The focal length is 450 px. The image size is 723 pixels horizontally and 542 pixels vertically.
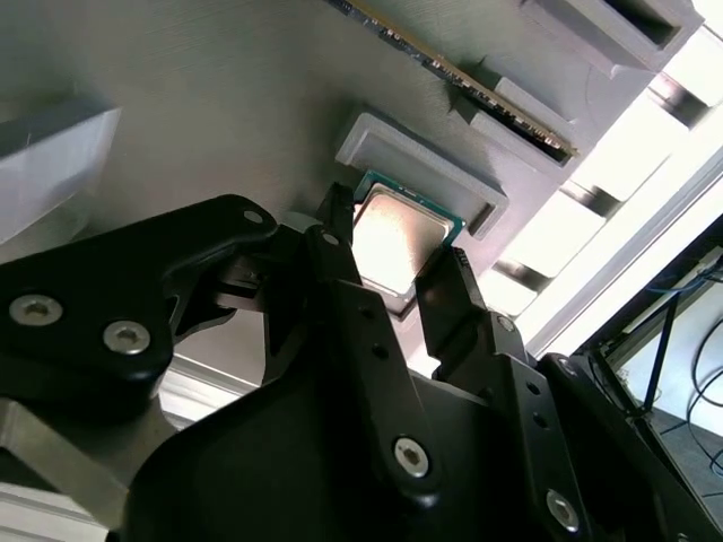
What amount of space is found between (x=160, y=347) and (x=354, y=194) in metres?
0.088

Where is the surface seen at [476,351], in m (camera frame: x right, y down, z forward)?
(0.030, 0.021, 0.114)

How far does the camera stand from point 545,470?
0.073m

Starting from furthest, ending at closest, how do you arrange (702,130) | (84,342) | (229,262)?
(702,130), (229,262), (84,342)

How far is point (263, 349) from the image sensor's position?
198 mm

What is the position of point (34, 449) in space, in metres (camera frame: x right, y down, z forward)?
(-0.045, 0.025, 0.061)

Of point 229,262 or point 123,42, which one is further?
point 123,42

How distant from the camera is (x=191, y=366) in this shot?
21.5 centimetres

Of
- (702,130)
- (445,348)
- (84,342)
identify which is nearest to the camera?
(84,342)

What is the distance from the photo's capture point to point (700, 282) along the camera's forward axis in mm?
1038

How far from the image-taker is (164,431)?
6.6 centimetres

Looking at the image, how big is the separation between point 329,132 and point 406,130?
0.084ft

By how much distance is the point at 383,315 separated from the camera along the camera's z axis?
9.2cm

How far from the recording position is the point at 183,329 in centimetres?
10.0

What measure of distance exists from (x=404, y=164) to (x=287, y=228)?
0.048 metres

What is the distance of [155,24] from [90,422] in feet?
0.389

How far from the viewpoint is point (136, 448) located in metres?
0.062

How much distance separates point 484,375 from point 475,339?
1.8cm

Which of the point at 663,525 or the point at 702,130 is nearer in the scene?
the point at 663,525

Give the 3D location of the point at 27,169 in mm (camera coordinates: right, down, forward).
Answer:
(-86, -25, 114)

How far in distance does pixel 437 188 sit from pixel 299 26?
6.5 centimetres

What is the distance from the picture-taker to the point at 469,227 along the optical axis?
15.6 centimetres

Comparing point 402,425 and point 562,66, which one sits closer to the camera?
point 402,425
